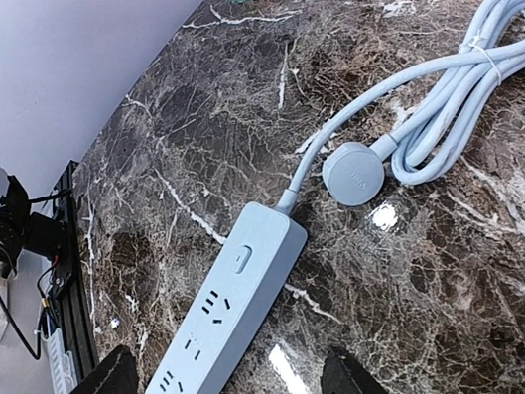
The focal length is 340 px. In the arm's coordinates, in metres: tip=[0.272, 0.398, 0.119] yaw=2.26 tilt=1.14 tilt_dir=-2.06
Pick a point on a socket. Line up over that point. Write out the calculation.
Socket: pixel (249, 273)
Going straight down, the gripper lands at: (356, 363)
Error right in the image ~ -0.053 m
Error up in the image ~ 0.062 m
Image right, in the arm's axes = (cos(yaw), sin(yaw)) = (cos(2.26), sin(2.26)) = (-0.636, 0.772)
Image up, in the arm's axes = (-sin(yaw), cos(yaw)) = (-0.772, -0.636)
Move = error right * image right + error up * image up = -0.053 * (-0.636, 0.772) + 0.062 * (-0.772, -0.636) = (-0.014, -0.080) m
Target = tip + move = (0.272, 0.398) + (-0.014, -0.080) = (0.258, 0.318) m
Length of the move = sqrt((-0.014)**2 + (-0.080)**2) = 0.081 m
Lined up before moving (within 0.02 m)? 0.081 >= 0.02, so no
